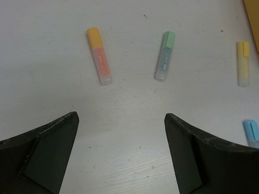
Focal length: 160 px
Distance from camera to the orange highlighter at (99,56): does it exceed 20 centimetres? yes
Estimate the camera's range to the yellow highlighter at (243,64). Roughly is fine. 38 centimetres
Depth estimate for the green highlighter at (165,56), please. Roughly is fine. 34 centimetres
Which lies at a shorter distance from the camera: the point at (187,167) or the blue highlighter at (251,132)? the point at (187,167)
